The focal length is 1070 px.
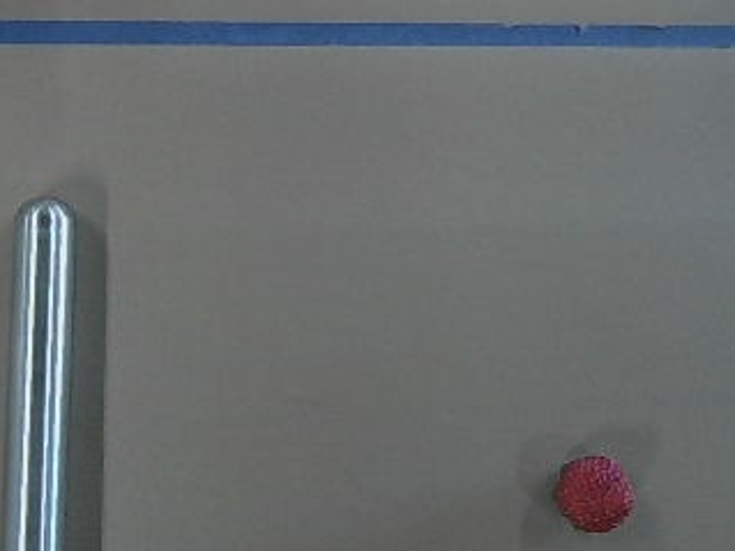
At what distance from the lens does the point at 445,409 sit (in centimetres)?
45.2

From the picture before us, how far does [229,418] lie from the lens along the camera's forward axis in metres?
0.437

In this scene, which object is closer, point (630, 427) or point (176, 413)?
point (176, 413)

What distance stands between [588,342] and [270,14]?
19.2cm

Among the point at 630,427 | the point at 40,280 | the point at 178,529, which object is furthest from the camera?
the point at 630,427

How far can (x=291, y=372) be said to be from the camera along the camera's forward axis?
1.446 ft

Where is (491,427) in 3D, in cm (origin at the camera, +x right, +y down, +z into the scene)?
(5.2, 6.3, 45.5)

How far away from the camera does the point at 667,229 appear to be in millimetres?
465

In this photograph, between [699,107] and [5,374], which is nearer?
[5,374]

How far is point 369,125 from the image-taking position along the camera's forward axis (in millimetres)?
444

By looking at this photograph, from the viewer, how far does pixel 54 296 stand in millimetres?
410

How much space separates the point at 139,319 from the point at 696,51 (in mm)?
264

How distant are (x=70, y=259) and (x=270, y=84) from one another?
10.7 cm

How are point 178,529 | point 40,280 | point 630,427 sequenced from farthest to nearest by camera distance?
1. point 630,427
2. point 178,529
3. point 40,280

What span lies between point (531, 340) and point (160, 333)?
154 millimetres

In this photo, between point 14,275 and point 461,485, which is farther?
point 461,485

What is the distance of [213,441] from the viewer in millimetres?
436

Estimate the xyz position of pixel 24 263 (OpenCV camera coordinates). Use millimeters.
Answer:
(-132, -4, 409)

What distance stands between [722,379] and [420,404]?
5.21 inches

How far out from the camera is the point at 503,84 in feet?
1.485

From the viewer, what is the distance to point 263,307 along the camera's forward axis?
438mm

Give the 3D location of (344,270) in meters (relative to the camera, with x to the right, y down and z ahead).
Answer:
(-0.010, -0.002, 0.443)

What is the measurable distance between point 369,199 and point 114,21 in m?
0.127
